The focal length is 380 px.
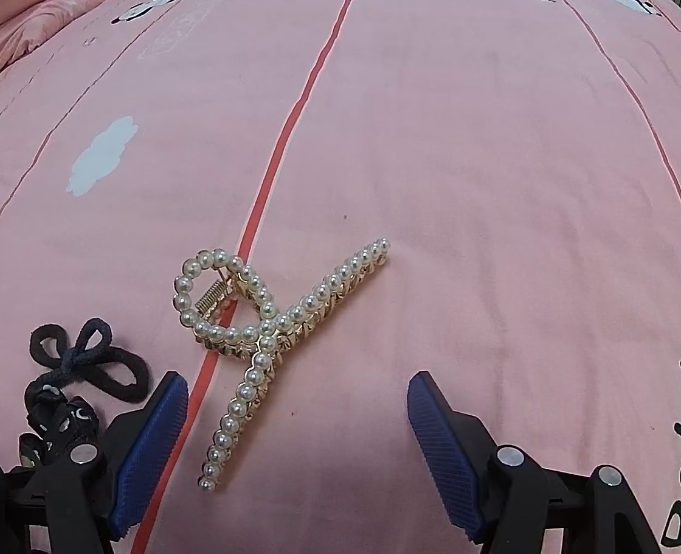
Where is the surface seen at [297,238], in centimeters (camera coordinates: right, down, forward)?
(-1.9, -1.7, 16.3)

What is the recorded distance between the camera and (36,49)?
0.49 meters

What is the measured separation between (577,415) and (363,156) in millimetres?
153

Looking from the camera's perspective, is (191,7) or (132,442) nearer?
(132,442)

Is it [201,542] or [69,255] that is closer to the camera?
[201,542]

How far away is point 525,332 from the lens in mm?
130

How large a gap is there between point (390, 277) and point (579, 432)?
97 millimetres

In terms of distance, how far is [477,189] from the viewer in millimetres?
165

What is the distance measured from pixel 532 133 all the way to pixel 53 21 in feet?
3.01

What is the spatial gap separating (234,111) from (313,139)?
6.6cm

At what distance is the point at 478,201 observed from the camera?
0.531 ft

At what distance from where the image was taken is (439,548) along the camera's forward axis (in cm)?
9.7

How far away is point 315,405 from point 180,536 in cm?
7.3

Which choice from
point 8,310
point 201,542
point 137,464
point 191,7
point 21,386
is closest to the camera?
point 137,464

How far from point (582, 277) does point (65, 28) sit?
95.7cm

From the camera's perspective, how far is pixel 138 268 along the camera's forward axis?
165 mm

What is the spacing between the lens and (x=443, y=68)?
218mm

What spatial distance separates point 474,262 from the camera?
0.15m

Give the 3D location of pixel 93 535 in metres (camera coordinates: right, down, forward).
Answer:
(-0.042, 0.046, 0.043)

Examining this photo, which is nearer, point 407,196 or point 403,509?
point 403,509

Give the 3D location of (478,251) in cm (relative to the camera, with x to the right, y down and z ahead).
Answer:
(5.8, -1.1, 14.9)

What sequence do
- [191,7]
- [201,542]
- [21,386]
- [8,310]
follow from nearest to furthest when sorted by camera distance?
[201,542] < [21,386] < [8,310] < [191,7]

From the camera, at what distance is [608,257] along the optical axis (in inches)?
5.52
